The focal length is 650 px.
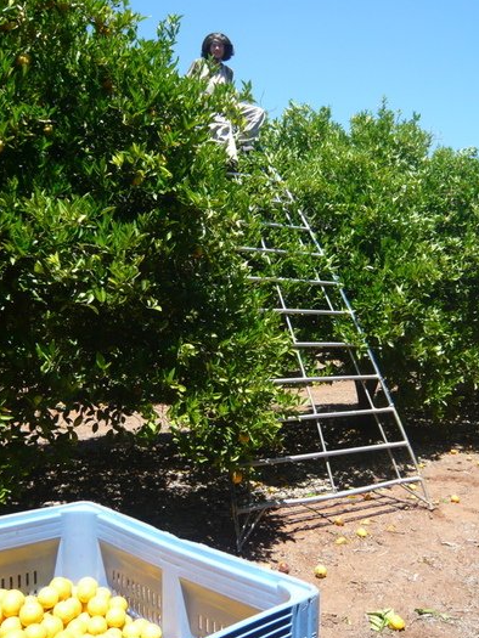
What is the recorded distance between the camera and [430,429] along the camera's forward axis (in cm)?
935

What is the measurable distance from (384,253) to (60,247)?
4.16m

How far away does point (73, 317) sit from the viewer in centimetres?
420

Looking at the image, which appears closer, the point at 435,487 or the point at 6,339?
the point at 6,339

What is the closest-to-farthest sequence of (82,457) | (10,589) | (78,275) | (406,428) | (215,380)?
(10,589) < (78,275) < (215,380) < (82,457) < (406,428)

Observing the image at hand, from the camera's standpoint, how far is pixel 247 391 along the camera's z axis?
4.37 metres

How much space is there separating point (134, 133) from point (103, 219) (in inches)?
29.6

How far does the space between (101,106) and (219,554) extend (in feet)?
10.1

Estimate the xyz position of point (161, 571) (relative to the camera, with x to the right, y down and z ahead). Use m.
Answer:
(-0.27, 0.88, 2.23)

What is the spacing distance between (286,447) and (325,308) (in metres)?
2.16

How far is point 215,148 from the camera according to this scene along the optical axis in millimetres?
4738

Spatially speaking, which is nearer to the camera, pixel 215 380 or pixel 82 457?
pixel 215 380

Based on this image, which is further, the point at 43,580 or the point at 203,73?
the point at 203,73

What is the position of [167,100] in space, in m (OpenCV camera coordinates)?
(-0.47, -1.42, 4.25)

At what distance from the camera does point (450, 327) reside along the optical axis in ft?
24.9

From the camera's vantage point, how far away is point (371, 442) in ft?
26.9

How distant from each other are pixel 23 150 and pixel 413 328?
433 cm

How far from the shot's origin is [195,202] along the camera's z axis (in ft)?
13.8

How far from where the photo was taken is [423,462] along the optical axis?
7704 millimetres

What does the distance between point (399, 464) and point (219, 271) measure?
385 cm

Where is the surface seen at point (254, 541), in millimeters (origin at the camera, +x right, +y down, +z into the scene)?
(119, 1743, 5057)

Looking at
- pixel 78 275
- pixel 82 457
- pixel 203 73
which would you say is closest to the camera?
pixel 78 275

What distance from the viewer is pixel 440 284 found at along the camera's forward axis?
768 cm
